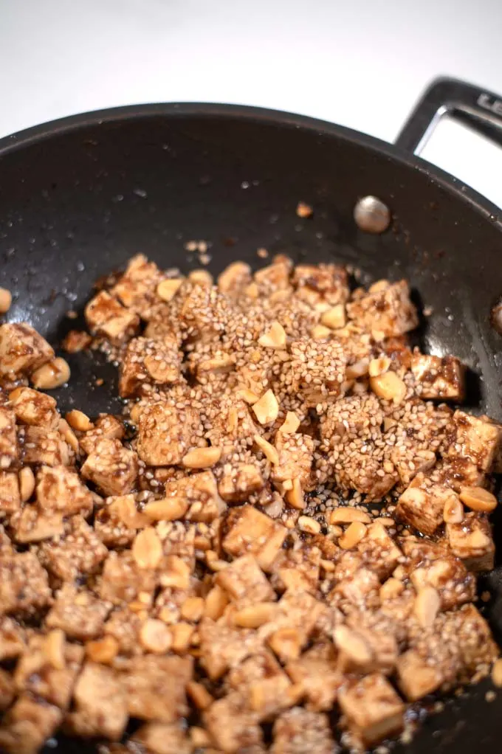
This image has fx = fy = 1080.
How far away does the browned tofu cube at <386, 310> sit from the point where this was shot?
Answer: 0.362 m.
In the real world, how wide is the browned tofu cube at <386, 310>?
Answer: 0.023 m.
